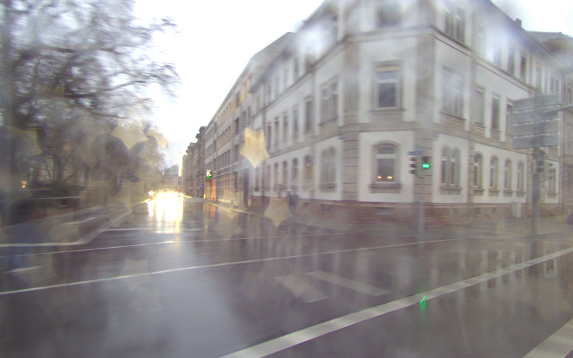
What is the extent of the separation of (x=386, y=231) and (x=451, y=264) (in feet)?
20.2

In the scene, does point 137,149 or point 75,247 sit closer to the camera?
point 75,247

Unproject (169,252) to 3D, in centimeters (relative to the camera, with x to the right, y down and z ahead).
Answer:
(-274, 166, 900)

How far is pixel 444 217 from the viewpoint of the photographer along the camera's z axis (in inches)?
793

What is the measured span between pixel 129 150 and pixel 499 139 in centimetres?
4582

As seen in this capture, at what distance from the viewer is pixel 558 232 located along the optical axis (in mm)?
17906

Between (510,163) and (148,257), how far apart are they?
2638 cm

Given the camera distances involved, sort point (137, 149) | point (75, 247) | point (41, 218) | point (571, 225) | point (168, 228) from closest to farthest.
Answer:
1. point (75, 247)
2. point (168, 228)
3. point (41, 218)
4. point (571, 225)
5. point (137, 149)

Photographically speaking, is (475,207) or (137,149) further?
(137,149)

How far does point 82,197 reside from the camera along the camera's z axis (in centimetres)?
3051

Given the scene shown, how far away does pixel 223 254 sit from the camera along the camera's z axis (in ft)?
29.3

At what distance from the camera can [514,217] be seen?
26.4 meters

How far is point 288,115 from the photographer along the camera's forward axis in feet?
102

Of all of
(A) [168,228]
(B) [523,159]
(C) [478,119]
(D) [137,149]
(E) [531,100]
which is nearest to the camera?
(A) [168,228]

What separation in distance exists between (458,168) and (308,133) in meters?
9.48

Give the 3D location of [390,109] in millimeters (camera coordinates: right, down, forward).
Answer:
(5076, -3294, 19715)

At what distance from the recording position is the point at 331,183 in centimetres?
2256

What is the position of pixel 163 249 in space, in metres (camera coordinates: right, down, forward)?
(-3.03, 1.66, 9.39)

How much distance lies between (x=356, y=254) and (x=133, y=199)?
1363 inches

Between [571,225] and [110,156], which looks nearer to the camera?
[571,225]

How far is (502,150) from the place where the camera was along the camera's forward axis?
2571cm

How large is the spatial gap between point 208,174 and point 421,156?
2384 inches

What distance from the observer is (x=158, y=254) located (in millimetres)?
8634
